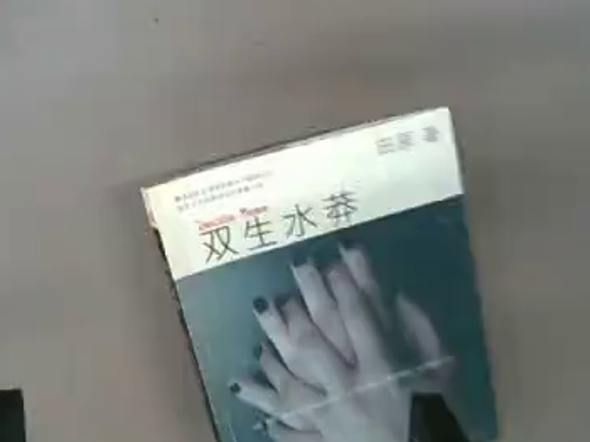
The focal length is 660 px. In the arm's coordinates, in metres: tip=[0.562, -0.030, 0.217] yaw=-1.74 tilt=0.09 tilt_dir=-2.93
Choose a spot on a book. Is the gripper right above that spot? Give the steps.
Book: at (317, 257)
Where the gripper would land: (233, 214)
Gap right in the image ≈ 0.044 m
Gap up in the image ≈ -0.027 m
Image right, in the arm's axes = (cos(yaw), sin(yaw)) = (cos(-1.74), sin(-1.74)) = (-0.168, -0.986)
Image up, in the arm's axes = (-sin(yaw), cos(yaw)) = (0.986, -0.168)
Move = gap right × image right + gap up × image up = 0.044 × (-0.168, -0.986) + (-0.027) × (0.986, -0.168) = (-0.034, -0.039) m
New position = tip + move = (0.562, -0.030) + (-0.034, -0.039) = (0.528, -0.069) m
Length of the move = √((-0.034)² + (-0.039)²) = 0.052 m
Lined up (within 0.02 m)? 0.052 ≥ 0.02, so no
